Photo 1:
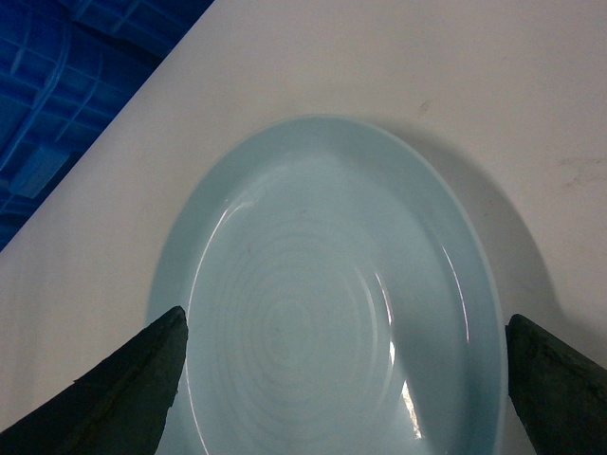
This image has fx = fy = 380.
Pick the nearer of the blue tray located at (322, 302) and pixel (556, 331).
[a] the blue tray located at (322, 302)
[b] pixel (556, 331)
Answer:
b
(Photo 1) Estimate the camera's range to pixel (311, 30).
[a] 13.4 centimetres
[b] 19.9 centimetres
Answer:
b
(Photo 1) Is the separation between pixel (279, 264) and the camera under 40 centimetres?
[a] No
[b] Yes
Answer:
b
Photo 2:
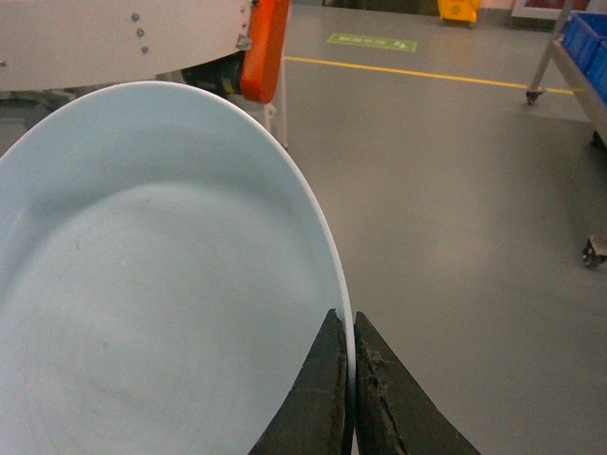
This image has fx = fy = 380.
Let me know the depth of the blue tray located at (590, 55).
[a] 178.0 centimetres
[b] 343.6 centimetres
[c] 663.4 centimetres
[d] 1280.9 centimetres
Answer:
a
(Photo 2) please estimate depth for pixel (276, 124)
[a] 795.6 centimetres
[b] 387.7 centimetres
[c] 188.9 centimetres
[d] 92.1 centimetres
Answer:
c
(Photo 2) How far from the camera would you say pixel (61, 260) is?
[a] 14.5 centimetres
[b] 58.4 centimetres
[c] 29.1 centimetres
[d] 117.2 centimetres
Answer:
a
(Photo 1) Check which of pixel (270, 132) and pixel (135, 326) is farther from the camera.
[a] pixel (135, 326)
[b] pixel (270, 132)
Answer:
a
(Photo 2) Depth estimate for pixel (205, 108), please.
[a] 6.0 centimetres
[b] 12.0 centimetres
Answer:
b
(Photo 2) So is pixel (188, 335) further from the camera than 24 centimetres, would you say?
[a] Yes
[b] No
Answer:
b
